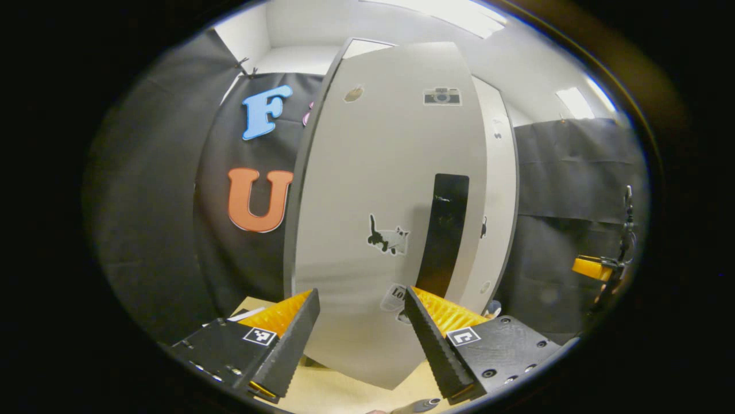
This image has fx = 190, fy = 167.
pixel (270, 299) distance from viewpoint	822 mm.
range to pixel (249, 191)	752 mm.
pixel (307, 117) camera depth	812 mm.
pixel (225, 256) range from camera	721 mm.
straight-line distance pixel (223, 279) to pixel (270, 299)	306 mm.
camera-to-pixel (259, 173) distance	761 mm.
d(pixel (307, 117), pixel (225, 256))	931 mm.
camera depth of pixel (248, 292)	776 mm.
